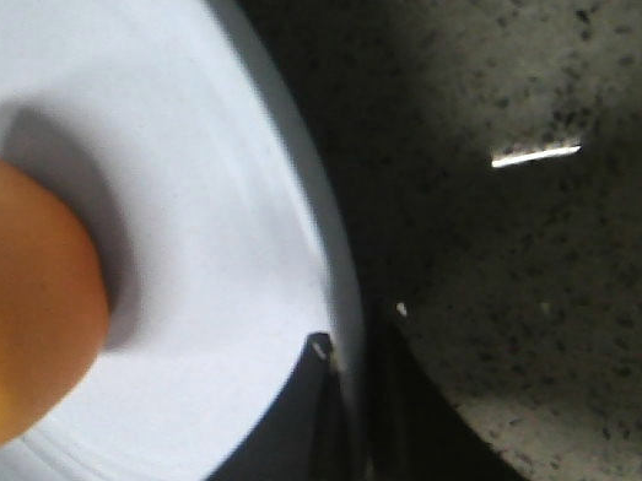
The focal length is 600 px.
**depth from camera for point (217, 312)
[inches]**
Somewhere near 6.1 in.

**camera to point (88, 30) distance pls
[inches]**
5.5 in.

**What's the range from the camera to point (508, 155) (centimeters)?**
11.1 cm.

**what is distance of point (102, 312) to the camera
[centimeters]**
Approximately 16.5 cm.

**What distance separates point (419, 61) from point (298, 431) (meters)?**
It's about 0.071 m.

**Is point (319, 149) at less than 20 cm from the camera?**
Yep.

